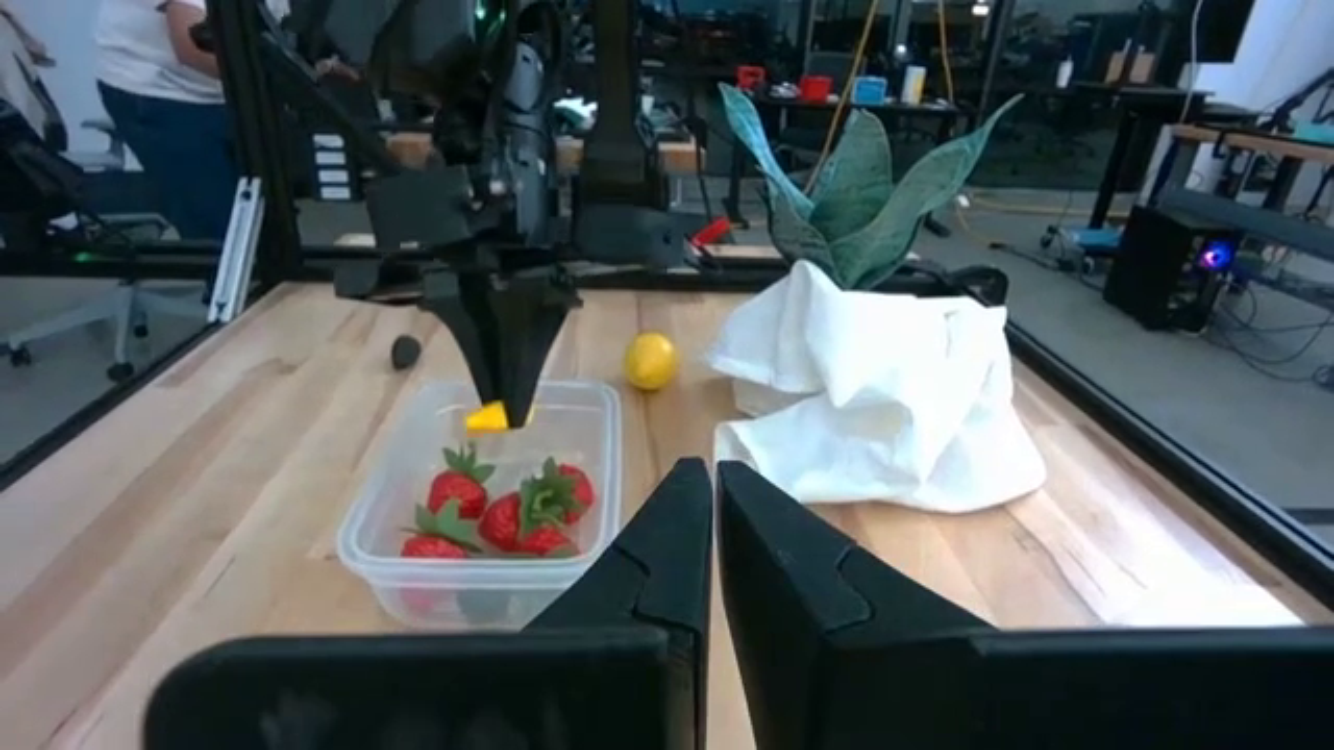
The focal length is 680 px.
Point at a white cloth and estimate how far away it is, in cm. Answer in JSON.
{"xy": [868, 371], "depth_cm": 41.4}
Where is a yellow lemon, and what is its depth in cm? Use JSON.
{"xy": [651, 353], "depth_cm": 51.3}
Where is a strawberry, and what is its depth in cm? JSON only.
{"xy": [461, 482], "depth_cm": 35.5}
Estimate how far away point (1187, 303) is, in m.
2.879
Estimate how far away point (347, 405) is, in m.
0.483
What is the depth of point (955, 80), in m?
4.271
